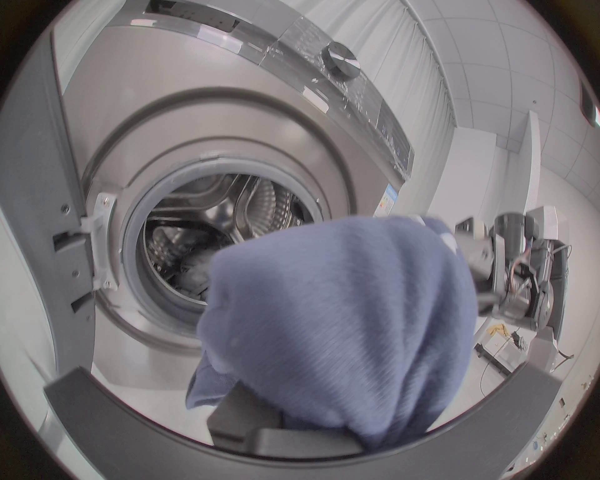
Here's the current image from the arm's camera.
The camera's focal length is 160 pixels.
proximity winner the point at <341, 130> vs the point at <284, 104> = The point at <284, 104>.
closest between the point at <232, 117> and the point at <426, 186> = The point at <232, 117>.
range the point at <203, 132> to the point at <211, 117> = 18 millimeters.
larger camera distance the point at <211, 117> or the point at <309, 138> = The point at <309, 138>.
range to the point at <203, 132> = 133 millimeters.
